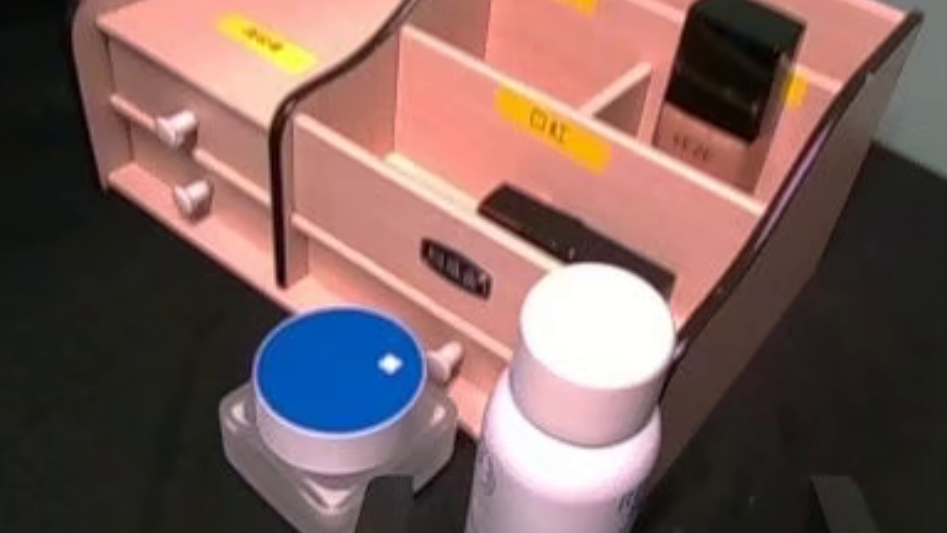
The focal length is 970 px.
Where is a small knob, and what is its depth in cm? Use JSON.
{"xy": [173, 127], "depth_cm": 37.6}
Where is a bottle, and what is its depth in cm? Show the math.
Location: (568, 440)
Edges: (479, 452), (637, 507)
Size in pixels = √((637 - 479)² + (507 - 452)²) = 167 px
True size ≈ 4.0 cm
Distance = focal length × true size / size in pixels = 970 × 4.0 / 167 = 23.2 cm
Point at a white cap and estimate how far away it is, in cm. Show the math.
Location: (598, 334)
Edges: (574, 443), (610, 267)
Size in pixels = √((610 - 574)² + (443 - 267)²) = 180 px
True size ≈ 4.0 cm
Distance = focal length × true size / size in pixels = 970 × 4.0 / 180 = 21.6 cm
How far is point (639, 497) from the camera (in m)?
0.24
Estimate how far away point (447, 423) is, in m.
0.33
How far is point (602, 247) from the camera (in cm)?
35.6
